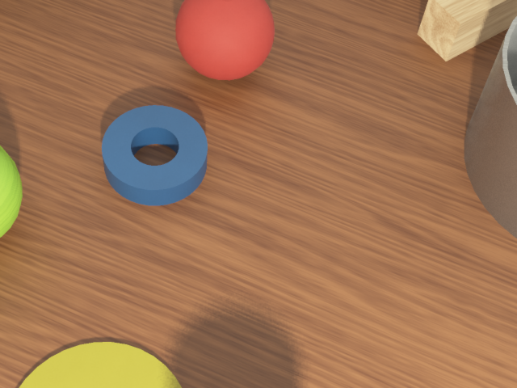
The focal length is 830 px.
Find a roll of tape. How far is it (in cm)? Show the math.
Position in the image: (154, 178)
Opposite edges: (102, 155), (207, 155)
Size in pixels = 207 − 102 = 105 px
Real size ≈ 6.9 cm
Distance from the camera = focal length × real size ÷ size in pixels = 830 × 6.9 ÷ 105 = 54.5 cm
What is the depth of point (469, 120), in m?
0.613
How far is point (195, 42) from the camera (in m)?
0.572
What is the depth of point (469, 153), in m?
0.580
